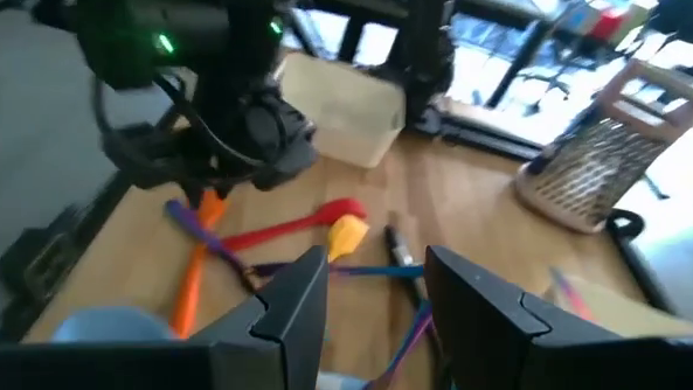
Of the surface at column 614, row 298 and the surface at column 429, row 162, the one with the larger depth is the surface at column 429, row 162.
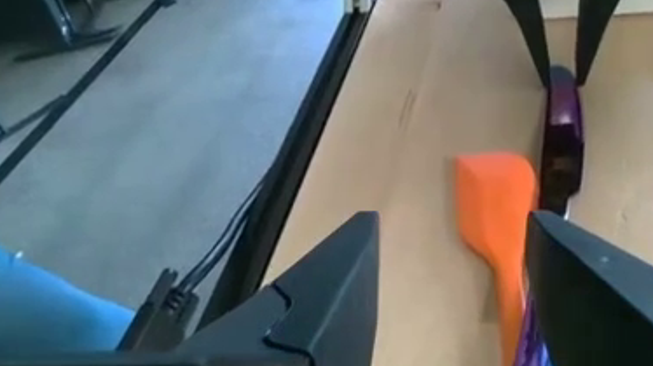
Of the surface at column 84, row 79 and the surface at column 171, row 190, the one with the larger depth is the surface at column 84, row 79.
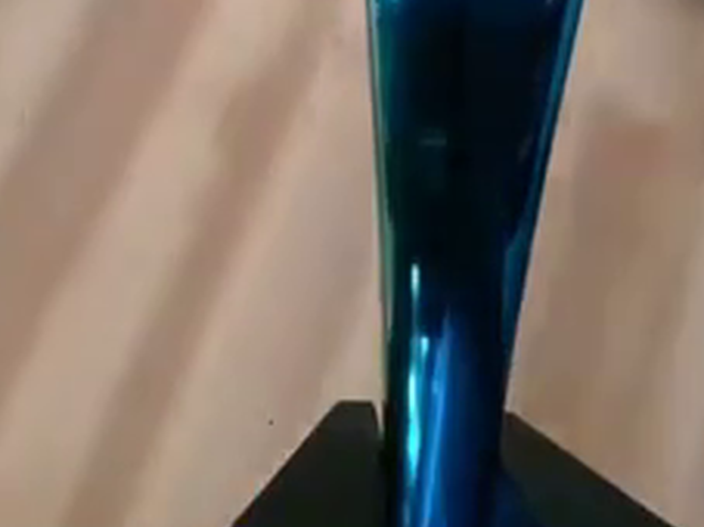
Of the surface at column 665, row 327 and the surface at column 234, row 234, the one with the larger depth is the surface at column 665, row 327.
